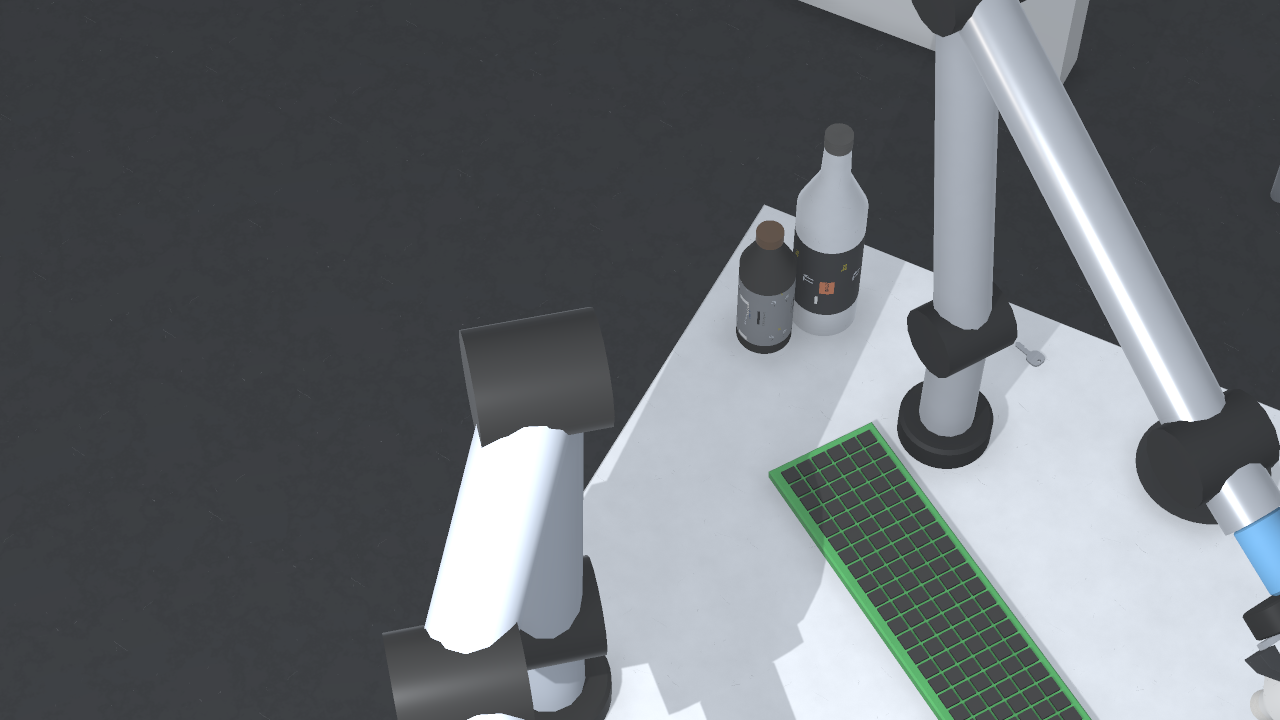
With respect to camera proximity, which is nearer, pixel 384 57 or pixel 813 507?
pixel 813 507

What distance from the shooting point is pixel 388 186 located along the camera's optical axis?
3856 millimetres

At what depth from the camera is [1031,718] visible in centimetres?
245.4

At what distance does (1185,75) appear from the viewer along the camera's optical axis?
3.98 m

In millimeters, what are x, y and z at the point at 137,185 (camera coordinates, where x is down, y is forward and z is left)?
(-273, 3858, 787)

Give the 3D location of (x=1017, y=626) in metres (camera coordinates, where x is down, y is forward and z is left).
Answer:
(0.272, 2.517, -0.386)

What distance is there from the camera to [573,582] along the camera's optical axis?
223.1cm

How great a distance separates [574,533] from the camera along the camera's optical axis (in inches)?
84.24

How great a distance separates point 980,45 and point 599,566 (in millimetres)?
729

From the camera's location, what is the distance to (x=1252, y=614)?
2.10m

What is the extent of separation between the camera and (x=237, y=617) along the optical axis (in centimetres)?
341.4

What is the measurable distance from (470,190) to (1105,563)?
5.102ft

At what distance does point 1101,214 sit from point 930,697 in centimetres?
58.6

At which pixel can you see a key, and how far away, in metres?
(1031, 355), 2.726 metres

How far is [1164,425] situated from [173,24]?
236.4 centimetres

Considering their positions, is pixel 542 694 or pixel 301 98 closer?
pixel 542 694

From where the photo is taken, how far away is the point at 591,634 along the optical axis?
2.32 m
